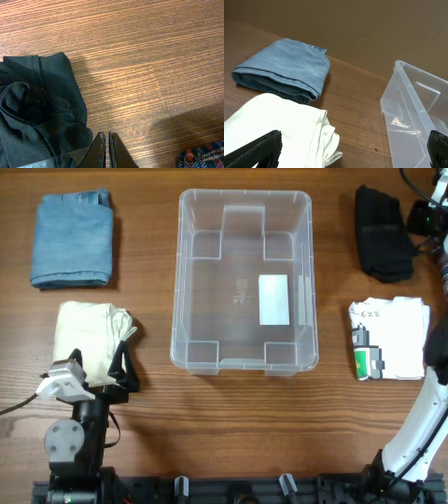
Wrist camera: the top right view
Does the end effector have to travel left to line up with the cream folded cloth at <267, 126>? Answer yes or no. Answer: Yes.
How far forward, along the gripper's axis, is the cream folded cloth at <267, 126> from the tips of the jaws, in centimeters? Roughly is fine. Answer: 8
